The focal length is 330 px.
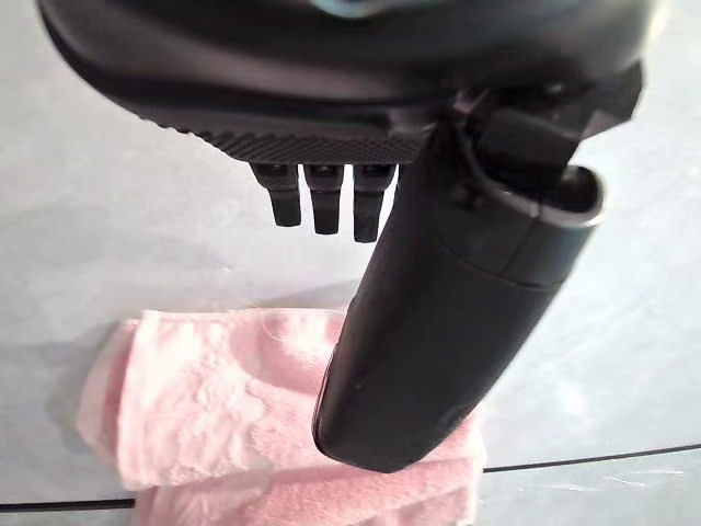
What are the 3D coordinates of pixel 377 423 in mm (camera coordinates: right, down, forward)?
(6, 35, 78)

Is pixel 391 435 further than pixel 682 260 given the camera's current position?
No

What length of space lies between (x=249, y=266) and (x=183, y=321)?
81mm

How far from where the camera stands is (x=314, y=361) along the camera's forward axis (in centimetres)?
29.1

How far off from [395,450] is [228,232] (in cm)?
30.5

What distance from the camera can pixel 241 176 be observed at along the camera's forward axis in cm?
34.0

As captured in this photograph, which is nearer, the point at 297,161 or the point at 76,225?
the point at 297,161

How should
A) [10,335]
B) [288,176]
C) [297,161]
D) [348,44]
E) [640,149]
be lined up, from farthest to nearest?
[640,149], [10,335], [288,176], [297,161], [348,44]

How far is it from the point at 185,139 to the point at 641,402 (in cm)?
60.0

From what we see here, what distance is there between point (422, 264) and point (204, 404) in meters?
0.281

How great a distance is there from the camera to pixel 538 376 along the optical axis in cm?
38.3

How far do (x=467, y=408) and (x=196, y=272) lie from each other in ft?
1.074

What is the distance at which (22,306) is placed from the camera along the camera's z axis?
1.066ft

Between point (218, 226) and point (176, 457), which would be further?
point (218, 226)

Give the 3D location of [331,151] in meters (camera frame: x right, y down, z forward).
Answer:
(-0.004, -0.026, 0.071)

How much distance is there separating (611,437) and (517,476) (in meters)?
0.127

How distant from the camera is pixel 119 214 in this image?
1.083 feet

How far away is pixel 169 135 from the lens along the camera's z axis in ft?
1.088

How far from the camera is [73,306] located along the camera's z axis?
1.079ft

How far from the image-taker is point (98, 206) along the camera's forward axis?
32.8cm

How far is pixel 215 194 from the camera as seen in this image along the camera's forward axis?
0.338 m

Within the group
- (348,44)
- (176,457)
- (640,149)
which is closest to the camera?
(348,44)

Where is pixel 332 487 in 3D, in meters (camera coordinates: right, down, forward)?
(-0.017, 0.187, 0.290)
